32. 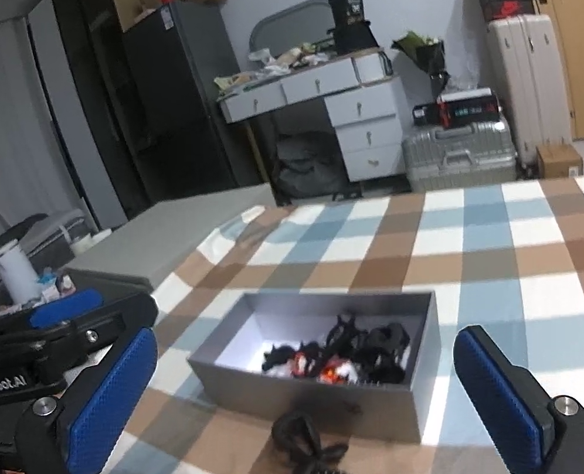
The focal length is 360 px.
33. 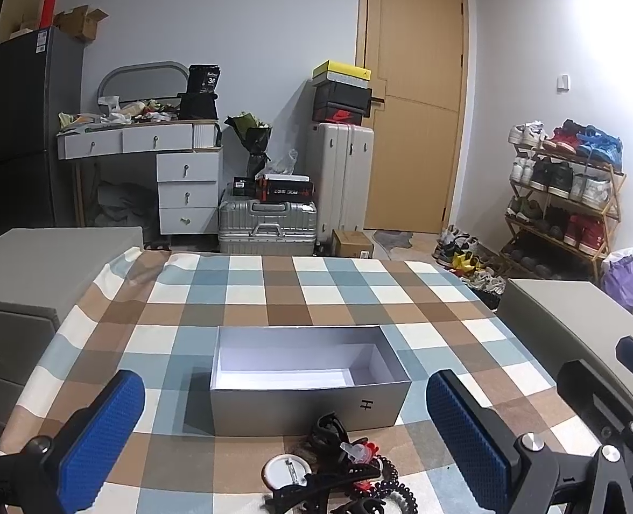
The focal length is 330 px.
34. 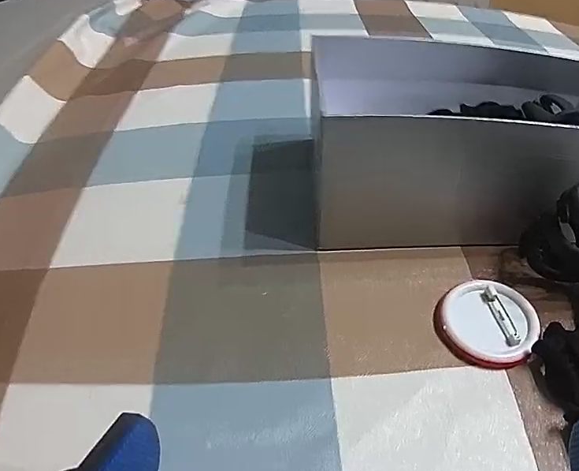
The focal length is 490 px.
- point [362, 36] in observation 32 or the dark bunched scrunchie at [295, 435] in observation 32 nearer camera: The dark bunched scrunchie at [295, 435] in observation 32
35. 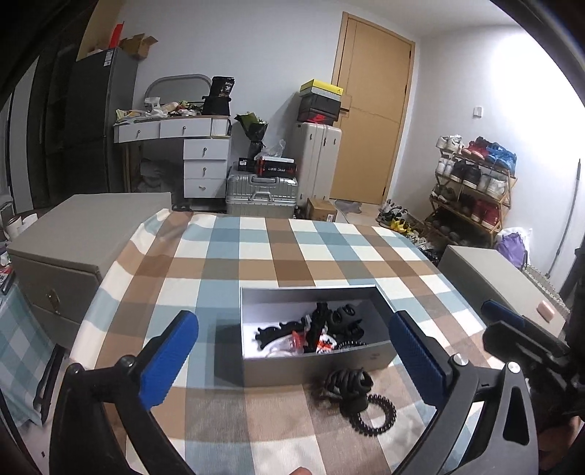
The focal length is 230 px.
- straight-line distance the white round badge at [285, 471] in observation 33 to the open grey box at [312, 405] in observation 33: 6 cm
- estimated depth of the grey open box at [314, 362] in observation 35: 19 cm
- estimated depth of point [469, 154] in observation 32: 130 cm
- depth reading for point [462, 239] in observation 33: 213 cm
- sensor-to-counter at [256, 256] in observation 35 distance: 43 cm
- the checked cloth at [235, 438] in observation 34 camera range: 15 cm
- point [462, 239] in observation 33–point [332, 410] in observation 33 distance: 212 cm
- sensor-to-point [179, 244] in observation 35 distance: 42 cm
